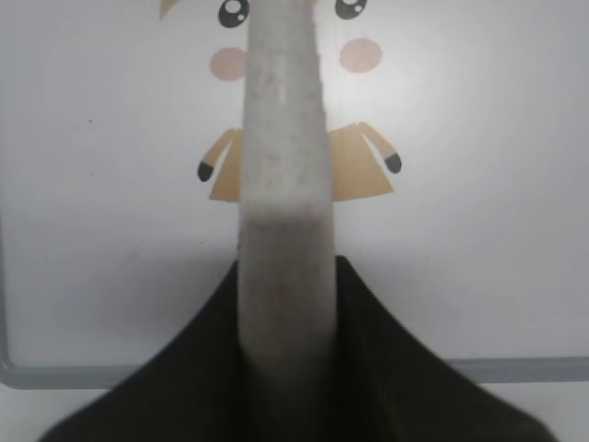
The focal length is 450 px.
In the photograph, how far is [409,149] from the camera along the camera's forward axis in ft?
0.477

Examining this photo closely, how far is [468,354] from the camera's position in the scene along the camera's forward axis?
0.147m

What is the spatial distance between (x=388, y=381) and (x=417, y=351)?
1.2cm

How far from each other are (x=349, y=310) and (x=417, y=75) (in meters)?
0.086

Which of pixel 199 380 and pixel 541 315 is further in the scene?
pixel 541 315

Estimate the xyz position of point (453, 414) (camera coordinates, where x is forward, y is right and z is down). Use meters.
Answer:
(0.059, 0.020, 0.027)

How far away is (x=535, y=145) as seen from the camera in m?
0.142

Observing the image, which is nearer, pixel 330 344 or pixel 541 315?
pixel 330 344

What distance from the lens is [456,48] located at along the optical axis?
14.2cm

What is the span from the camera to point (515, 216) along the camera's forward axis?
143 millimetres

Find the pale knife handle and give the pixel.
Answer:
(281,184)

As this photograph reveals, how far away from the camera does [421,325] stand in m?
0.148

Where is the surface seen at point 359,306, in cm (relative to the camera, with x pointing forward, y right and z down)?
(9.3, 1.3, 2.1)

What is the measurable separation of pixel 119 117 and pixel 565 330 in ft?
0.529

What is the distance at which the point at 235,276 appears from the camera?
0.106 metres

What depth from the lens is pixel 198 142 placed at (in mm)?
152

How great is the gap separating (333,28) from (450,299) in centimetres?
9.5

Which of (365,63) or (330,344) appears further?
(365,63)
